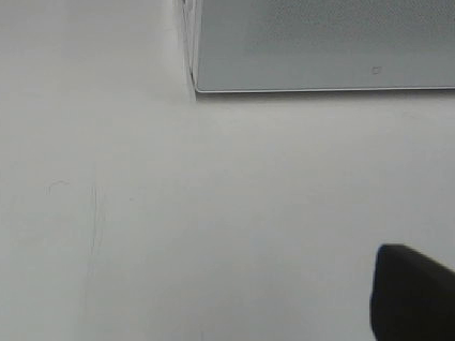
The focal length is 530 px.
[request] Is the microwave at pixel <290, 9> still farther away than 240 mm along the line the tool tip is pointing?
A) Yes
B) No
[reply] A)
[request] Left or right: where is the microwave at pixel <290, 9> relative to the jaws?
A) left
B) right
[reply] B)
